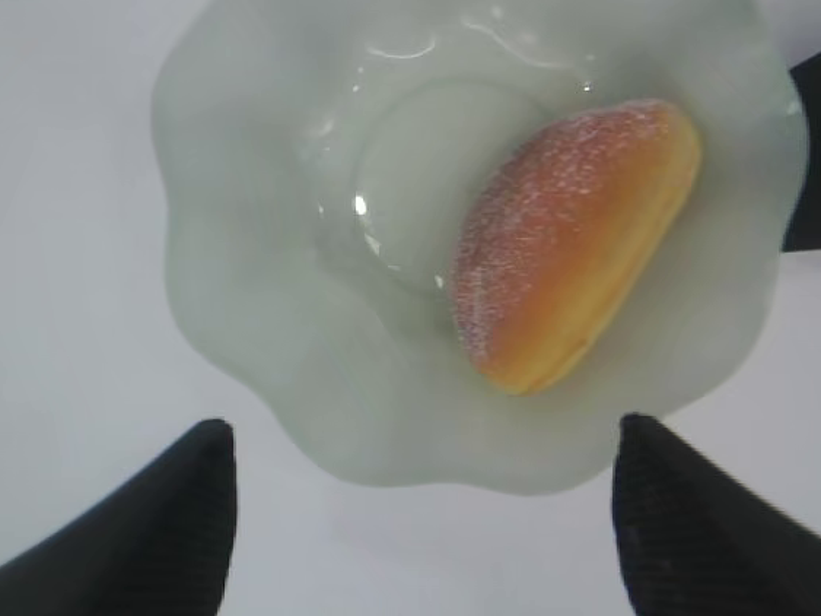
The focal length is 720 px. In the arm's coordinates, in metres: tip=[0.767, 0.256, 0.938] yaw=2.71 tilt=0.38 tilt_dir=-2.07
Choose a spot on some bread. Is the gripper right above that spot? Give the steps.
Bread: pixel (562, 234)
Where the gripper would land: (408, 362)
Error right in the picture ≈ 0.047 m
Error up in the picture ≈ 0.048 m
Picture right, in the arm's axes = (cos(yaw), sin(yaw)) = (cos(2.71), sin(2.71)) = (-0.908, 0.418)
Picture up, in the arm's axes = (-sin(yaw), cos(yaw)) = (-0.418, -0.908)
Move = error right · picture right + error up · picture up = 0.047 · (-0.908, 0.418) + 0.048 · (-0.418, -0.908) = (-0.063, -0.024) m
New position = tip + move = (0.767, 0.256) + (-0.063, -0.024) = (0.704, 0.232) m
Length of the move = √((-0.063)² + (-0.024)²) = 0.067 m
Lined up (within 0.02 m)? 0.067 ≥ 0.02, so no
